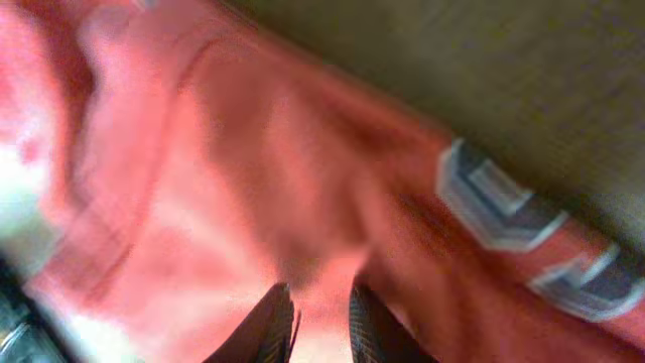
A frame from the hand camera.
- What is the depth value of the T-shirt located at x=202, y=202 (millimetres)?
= 119
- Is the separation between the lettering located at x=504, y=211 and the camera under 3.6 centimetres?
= no
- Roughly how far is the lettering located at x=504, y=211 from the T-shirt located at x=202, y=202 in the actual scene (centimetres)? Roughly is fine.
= 10
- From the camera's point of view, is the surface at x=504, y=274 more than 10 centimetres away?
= no
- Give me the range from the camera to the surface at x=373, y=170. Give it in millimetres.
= 89
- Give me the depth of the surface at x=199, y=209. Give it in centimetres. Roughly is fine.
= 12
